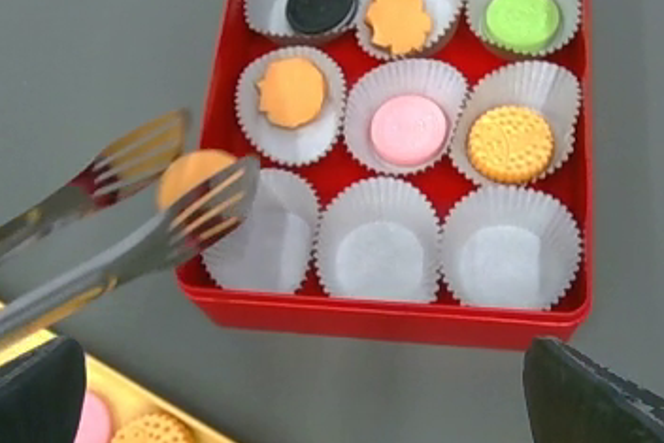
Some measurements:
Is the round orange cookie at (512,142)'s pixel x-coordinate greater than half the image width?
yes
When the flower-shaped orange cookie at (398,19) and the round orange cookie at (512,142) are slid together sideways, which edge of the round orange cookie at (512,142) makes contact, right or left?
left
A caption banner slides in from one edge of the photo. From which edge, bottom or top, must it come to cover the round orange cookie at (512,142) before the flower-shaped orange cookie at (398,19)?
bottom
